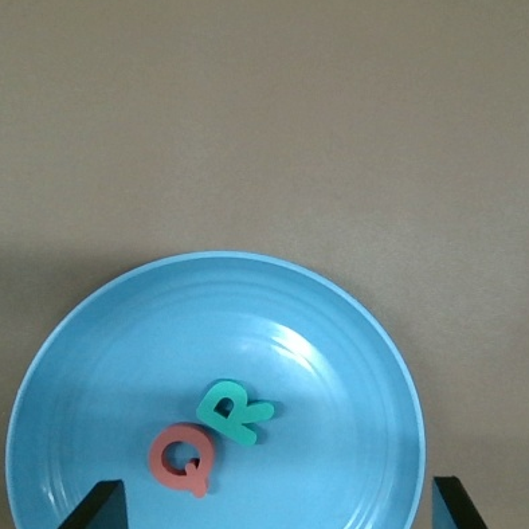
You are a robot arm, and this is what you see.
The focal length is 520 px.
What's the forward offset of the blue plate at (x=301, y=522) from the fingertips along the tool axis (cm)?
roughly 9.7 centimetres
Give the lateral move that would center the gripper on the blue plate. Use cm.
0.5 centimetres to the right
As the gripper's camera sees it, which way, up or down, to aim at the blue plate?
down
